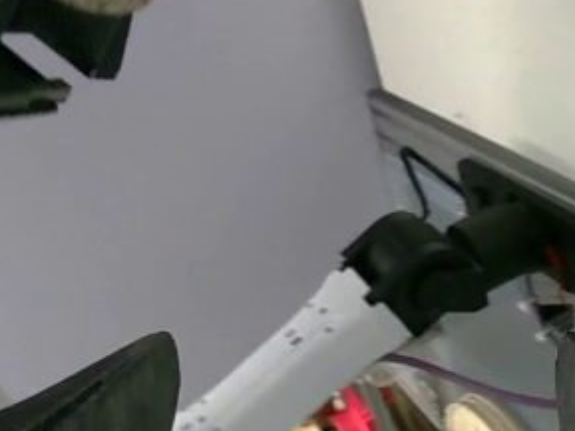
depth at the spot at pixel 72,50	40.2 cm
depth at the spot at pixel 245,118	82.4 cm
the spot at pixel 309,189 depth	87.5 cm
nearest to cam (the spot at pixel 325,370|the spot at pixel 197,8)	The spot at pixel 325,370
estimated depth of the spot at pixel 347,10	81.6 cm
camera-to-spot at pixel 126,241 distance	83.0 cm
